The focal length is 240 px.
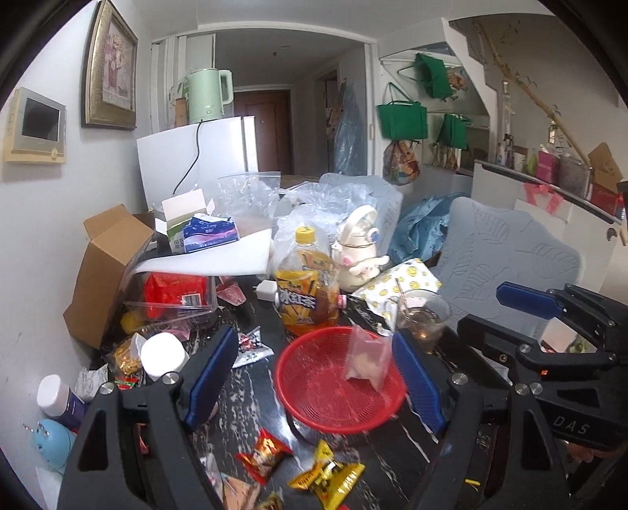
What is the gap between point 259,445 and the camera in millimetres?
231

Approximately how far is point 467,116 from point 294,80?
2522 mm

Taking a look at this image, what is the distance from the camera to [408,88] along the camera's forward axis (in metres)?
1.609

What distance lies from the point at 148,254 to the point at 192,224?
6.24 inches

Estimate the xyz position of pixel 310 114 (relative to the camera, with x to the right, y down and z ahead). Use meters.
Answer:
(-0.038, -2.103, 2.879)

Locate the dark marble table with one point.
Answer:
(397, 467)

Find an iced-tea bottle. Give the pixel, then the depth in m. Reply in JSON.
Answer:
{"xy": [306, 283], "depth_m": 0.361}

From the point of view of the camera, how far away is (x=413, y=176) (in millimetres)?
1886

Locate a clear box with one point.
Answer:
(172,302)

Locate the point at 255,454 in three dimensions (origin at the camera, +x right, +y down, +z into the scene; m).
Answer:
(-0.069, 0.228, 0.219)

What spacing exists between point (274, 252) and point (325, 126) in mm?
2748

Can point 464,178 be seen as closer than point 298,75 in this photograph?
Yes

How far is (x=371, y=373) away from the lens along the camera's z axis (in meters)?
0.330

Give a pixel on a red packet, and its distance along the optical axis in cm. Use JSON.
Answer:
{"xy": [263, 454], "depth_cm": 21.9}

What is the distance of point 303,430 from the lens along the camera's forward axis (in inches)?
10.92

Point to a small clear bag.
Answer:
[367, 359]

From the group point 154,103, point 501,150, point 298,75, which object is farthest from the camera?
point 298,75

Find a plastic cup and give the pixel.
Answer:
(422, 318)

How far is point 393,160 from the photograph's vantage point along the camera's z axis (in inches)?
72.40

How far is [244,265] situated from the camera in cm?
43.8

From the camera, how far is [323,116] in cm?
276.5

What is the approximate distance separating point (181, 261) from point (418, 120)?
2.030 meters

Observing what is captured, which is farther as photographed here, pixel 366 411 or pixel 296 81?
pixel 296 81
